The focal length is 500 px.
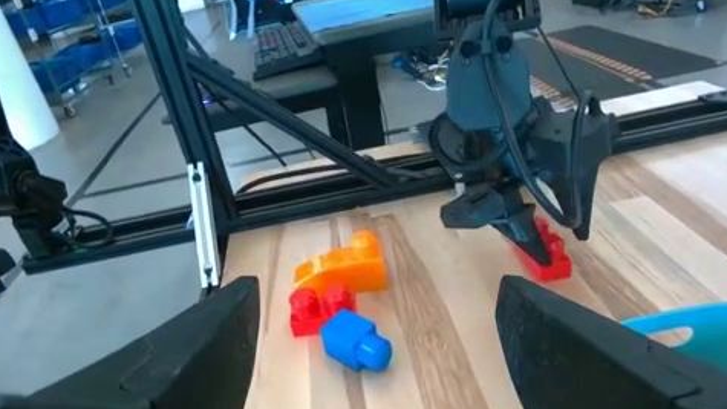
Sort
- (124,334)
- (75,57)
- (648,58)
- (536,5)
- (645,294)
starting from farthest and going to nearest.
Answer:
1. (75,57)
2. (648,58)
3. (124,334)
4. (645,294)
5. (536,5)

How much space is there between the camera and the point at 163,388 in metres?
0.059

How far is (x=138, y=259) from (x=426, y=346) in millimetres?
2158

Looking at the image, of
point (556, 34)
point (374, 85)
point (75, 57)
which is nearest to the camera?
point (374, 85)

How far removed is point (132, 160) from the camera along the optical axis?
3.416m

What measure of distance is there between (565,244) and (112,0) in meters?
6.319

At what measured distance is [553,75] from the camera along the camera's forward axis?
133.77 inches

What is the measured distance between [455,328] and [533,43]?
4078 mm

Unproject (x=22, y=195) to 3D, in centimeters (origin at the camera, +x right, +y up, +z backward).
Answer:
(-42.3, 1.1, -58.2)

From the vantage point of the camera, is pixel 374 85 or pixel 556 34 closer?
pixel 374 85

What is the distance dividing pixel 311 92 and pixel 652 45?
11.384 ft

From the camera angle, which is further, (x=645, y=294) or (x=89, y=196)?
(x=89, y=196)

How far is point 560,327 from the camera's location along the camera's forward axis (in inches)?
3.20

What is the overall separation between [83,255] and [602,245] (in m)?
0.632

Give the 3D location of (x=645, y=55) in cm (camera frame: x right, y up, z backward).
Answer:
(188.6, 99.6, -342.8)

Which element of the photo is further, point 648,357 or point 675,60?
point 675,60

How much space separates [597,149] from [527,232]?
0.090 metres

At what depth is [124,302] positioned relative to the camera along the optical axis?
6.512ft

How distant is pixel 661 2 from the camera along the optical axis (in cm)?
428.7

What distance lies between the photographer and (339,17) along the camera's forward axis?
108.1cm

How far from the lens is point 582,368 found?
0.249 ft

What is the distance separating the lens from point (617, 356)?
70 millimetres

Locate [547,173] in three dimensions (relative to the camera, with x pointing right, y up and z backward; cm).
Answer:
(15.7, 2.6, -43.5)
